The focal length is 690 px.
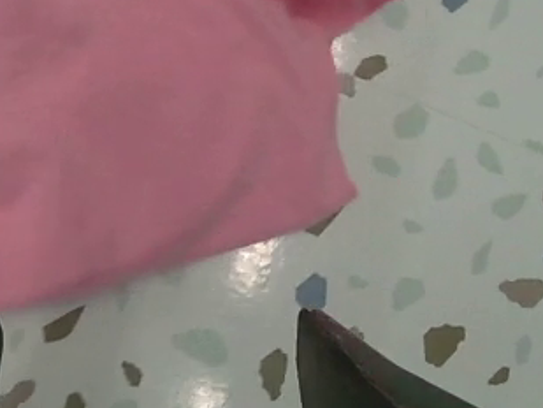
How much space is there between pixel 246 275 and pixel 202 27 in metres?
0.09

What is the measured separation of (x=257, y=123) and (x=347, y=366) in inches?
6.04

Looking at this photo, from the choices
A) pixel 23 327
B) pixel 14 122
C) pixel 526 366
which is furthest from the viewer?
pixel 526 366

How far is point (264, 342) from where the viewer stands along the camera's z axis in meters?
0.26

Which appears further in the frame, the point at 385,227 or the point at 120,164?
the point at 385,227

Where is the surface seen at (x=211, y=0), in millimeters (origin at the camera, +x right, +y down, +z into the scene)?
(-20, -68, 230)

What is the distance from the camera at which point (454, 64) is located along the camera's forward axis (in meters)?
0.28

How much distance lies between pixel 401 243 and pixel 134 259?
0.11m

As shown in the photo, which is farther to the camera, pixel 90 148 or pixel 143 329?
pixel 143 329

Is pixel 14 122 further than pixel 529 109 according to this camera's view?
No

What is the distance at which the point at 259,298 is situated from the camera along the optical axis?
26.1 cm

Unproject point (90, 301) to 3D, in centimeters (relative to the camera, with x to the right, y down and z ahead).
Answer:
(-6.6, 3.6, 24.4)

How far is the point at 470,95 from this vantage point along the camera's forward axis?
11.20 inches

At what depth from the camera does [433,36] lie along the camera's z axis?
28.1 centimetres

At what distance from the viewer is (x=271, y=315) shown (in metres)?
0.26

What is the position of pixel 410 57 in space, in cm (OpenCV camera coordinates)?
(5.4, -5.7, 27.8)

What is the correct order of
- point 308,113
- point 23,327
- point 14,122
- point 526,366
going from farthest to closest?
point 526,366 → point 308,113 → point 23,327 → point 14,122

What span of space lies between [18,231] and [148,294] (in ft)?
0.18

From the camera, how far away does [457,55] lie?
283 mm

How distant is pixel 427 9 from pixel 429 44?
0.046 feet

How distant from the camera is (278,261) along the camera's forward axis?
26.3 cm

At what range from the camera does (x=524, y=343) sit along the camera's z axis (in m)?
0.29
